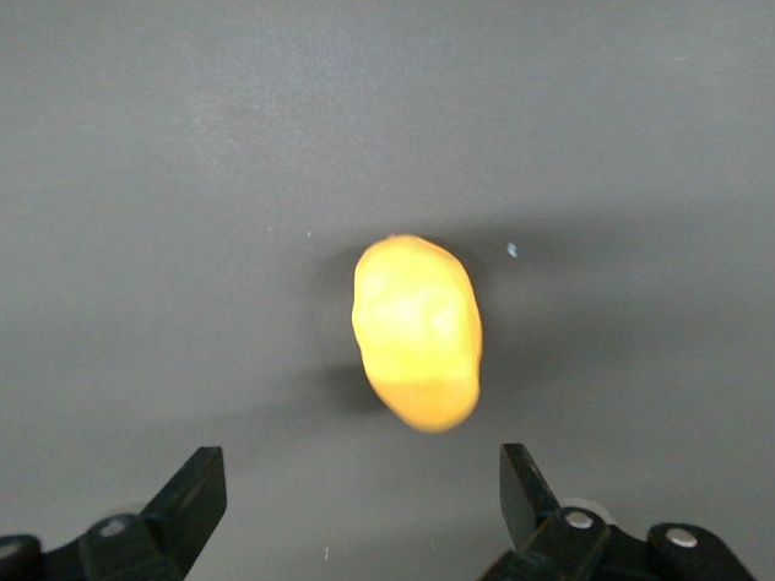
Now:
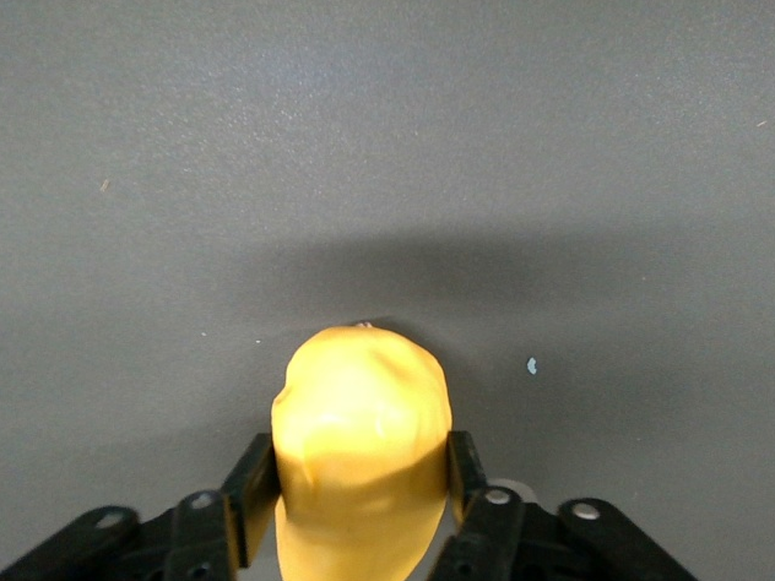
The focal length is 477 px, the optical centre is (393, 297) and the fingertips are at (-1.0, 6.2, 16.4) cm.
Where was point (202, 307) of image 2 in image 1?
[268, 208]
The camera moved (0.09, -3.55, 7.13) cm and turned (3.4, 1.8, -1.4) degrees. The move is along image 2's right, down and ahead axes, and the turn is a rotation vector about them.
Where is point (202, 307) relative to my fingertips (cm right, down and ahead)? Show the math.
In image 1: (268, 208)
Lens distortion: small
Without the rotation = (268, 208) rotated by (-3.4, -1.8, 1.4) degrees = (255, 233)
Disparity in y = 233 − 307 = -74 px
Pixels from centre = 233 − 297 = -64 px
Depth = (focal length × move down − pixels from centre × move ahead) / disparity = (477 × (-3.55) − (-64) × 7.13) / (-74) = (-1693.35 − (-456.32)) / (-74) = -1237.03 / (-74) = 16.7 cm
Right of the camera = (x − centre x) × depth / focal length = (202 − 393) × 16.7 / 477 = -6.7 cm
Down from the camera = (y − centre y) × depth / focal length = (307 − 297) × 16.7 / 477 = 0.4 cm
From the fingertips = (right, down, depth) − fingertips = (-6.7, 0.4, 16.7) − (-1.0, 6.2, 16.4) = (-5.7, -5.8, 0.3) cm
Is that point where the fingertips would close? no
